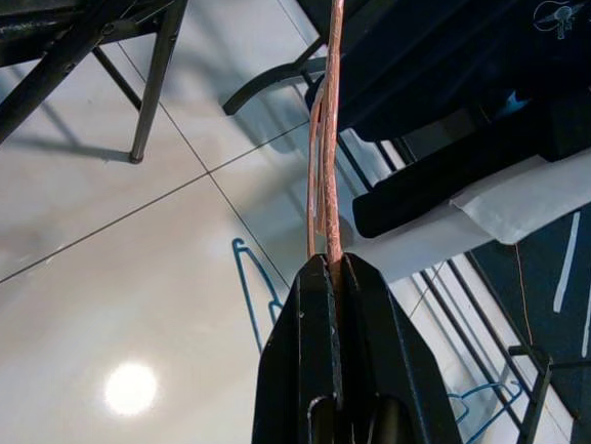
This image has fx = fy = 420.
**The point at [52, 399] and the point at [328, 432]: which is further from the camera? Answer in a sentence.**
That would be the point at [52, 399].

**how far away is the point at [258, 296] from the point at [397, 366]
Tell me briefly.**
About 867 mm, straight-line.

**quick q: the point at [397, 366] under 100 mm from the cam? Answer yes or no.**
yes

